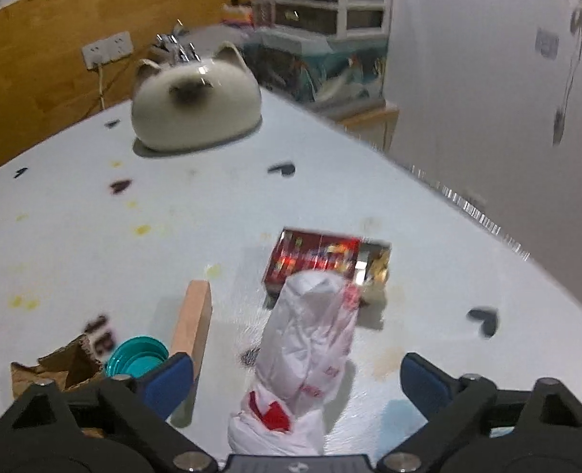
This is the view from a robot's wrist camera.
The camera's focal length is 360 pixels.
measured depth of the cream cat-shaped pot at x=195, y=105 (cm) ... 39.2
the white tabletop at x=417, y=222-the teal lid at x=136, y=356 closer to camera ... teal lid
which nearer the wooden block at x=193, y=323 vs the red snack wrapper at x=322, y=256 ... wooden block
depth diff pixel x=304, y=57 - pixel x=111, y=114 (cm) ... 26.4
nearest pick (pixel x=277, y=370, pixel x=317, y=124) ... pixel x=277, y=370
closest between pixel x=418, y=227 and pixel x=519, y=16 ... pixel x=418, y=227
the wooden block at x=193, y=323 / the white tabletop at x=417, y=222 distance (cm) ... 21.7
